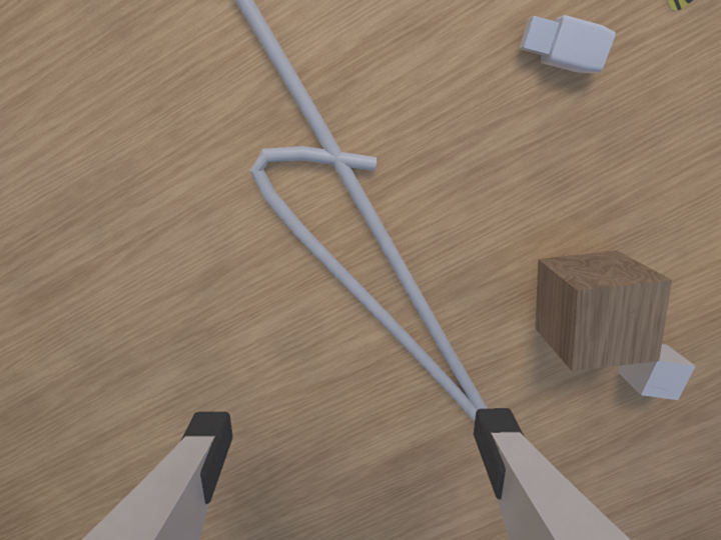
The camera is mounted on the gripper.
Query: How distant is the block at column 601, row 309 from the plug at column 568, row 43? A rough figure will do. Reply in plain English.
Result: That's roughly 0.10 m.
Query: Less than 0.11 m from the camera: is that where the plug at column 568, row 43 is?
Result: No.
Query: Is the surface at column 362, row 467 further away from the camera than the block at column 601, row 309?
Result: Yes.
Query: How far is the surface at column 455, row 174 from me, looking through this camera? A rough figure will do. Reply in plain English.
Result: It's 0.20 m away.
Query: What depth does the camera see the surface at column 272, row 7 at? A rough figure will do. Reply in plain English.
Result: Roughly 0.17 m from the viewpoint.
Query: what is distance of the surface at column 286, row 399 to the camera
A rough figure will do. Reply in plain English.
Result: Depth: 0.23 m.
